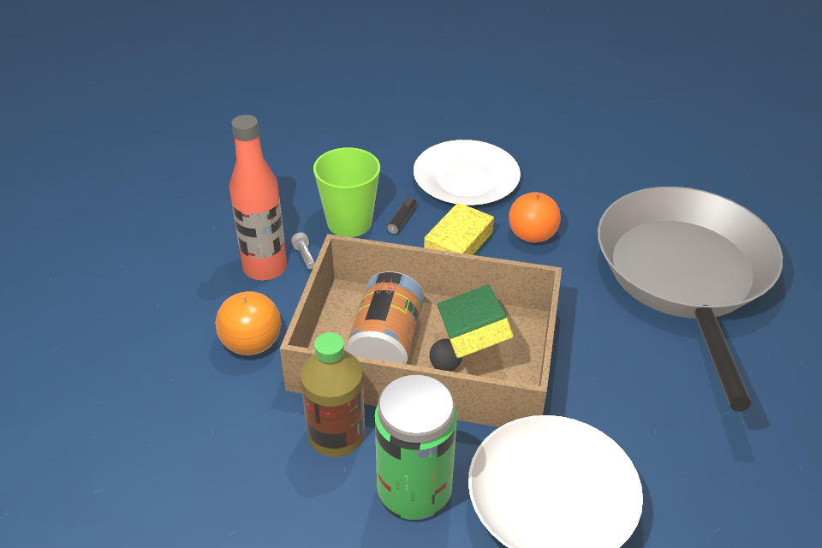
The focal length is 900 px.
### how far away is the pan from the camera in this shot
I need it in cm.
122.2 cm

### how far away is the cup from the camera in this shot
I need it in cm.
120.3 cm

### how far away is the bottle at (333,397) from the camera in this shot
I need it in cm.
92.2 cm

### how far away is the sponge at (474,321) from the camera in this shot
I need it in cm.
101.4 cm

